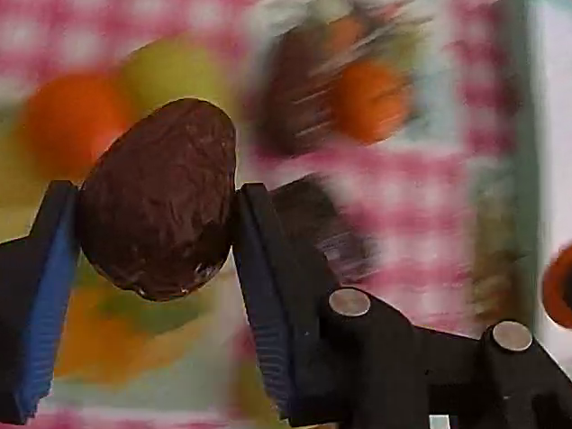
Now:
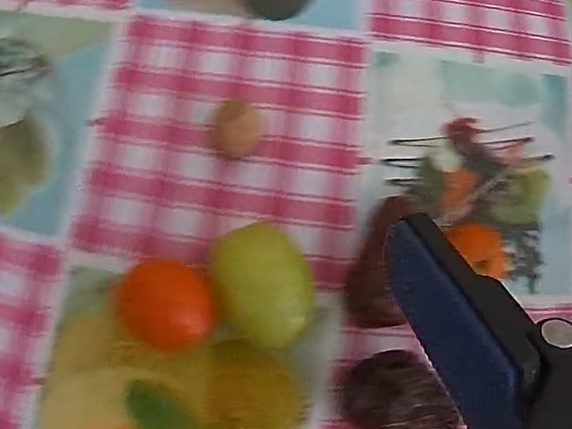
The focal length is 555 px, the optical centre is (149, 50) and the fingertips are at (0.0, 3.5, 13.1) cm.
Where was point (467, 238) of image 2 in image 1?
[357, 81]
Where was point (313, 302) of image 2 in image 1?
[227, 123]
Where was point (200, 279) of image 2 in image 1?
[111, 94]
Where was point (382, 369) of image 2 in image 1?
[305, 189]
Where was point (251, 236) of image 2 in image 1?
[169, 47]
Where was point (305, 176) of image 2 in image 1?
[201, 8]
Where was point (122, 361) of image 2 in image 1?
[24, 198]
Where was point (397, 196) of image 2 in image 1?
[293, 34]
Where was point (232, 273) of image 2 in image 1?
[147, 86]
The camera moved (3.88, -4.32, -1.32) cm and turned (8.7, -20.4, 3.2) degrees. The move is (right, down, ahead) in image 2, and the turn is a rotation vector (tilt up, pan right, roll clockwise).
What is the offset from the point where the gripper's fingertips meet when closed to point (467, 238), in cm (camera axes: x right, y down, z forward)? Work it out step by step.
In image 1: (357, 81)
Lens distortion: too large to triangulate
Estimated depth: about 18.8 cm
Right of the camera: about 12.8 cm
Down from the camera: about 7.6 cm
From the fingertips = (right, down, depth) - fingertips = (12.8, 7.6, 18.8) - (0.0, 3.5, 13.1) = (12.8, 4.1, 5.7) cm
Is that point where the fingertips would close? no
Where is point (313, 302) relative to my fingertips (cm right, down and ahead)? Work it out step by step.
In image 1: (227, 123)
Lens distortion: too large to triangulate
Estimated depth: about 19.1 cm
Right of the camera: about 6.3 cm
Down from the camera: about 9.7 cm
From the fingertips = (right, down, depth) - fingertips = (6.3, 9.7, 19.1) - (0.0, 3.5, 13.1) = (6.3, 6.2, 6.0) cm
Is that point where the fingertips would close? no
